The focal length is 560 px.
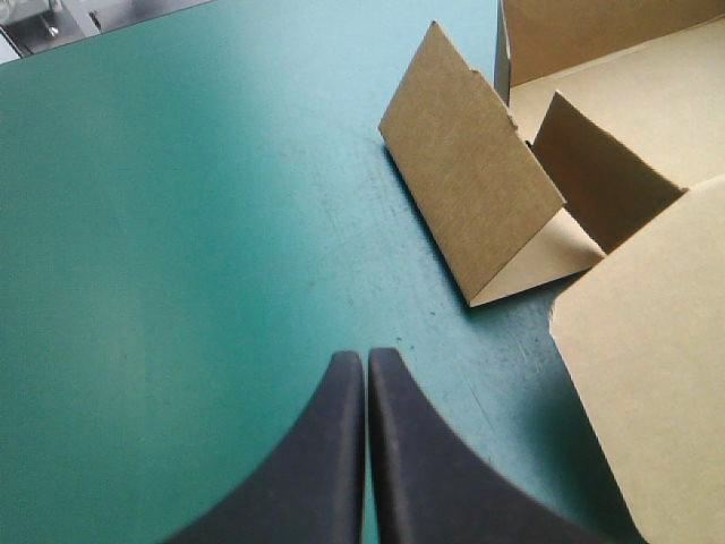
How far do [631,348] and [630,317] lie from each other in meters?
0.014

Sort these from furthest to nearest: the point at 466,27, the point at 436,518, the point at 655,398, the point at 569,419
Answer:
the point at 466,27
the point at 569,419
the point at 655,398
the point at 436,518

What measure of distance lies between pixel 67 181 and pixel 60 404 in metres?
0.208

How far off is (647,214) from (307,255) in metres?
0.232

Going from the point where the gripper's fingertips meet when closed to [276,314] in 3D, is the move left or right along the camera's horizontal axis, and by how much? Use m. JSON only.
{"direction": "left", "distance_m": 0.060}

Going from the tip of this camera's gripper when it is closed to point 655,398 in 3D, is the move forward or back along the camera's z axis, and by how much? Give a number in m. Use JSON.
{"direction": "forward", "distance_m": 0.129}

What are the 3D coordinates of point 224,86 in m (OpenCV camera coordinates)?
(-0.129, -0.153, 0.545)

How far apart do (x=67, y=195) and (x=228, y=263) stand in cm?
17.5

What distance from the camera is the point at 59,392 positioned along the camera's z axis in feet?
1.294

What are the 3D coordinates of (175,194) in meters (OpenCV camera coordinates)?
(-0.156, -0.043, 0.480)

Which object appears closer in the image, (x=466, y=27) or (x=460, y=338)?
(x=460, y=338)

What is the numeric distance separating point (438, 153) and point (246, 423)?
0.746 feet

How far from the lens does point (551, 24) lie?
44.3 centimetres

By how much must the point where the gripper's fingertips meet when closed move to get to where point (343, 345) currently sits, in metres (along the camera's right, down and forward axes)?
(-0.012, 0.038, 0.265)

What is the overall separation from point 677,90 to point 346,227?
0.296 metres

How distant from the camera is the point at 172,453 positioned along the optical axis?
1.181ft

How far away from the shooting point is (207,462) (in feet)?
1.161

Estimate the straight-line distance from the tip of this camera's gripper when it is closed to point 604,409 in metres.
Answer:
0.179

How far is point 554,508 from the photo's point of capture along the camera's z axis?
31.6 centimetres

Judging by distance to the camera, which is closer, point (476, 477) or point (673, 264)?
point (476, 477)

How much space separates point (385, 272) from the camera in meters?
0.412

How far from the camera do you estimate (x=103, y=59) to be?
0.591 meters

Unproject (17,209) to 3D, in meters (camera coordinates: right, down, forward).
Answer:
(-0.297, -0.031, 0.493)

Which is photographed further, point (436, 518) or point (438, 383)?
point (438, 383)

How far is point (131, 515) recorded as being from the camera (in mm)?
343

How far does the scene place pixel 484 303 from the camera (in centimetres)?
38.8

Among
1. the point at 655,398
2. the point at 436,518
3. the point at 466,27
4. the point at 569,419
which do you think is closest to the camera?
the point at 436,518
